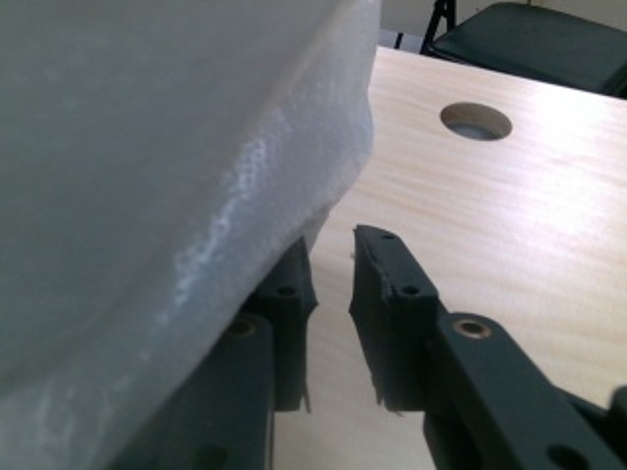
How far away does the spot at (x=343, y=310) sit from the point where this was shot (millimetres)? 196 mm
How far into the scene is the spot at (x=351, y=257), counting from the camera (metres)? 0.218 m
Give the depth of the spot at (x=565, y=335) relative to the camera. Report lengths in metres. 0.192 m
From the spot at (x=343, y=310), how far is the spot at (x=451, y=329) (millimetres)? 127 mm
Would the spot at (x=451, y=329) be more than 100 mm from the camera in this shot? no
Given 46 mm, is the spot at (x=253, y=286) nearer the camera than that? no
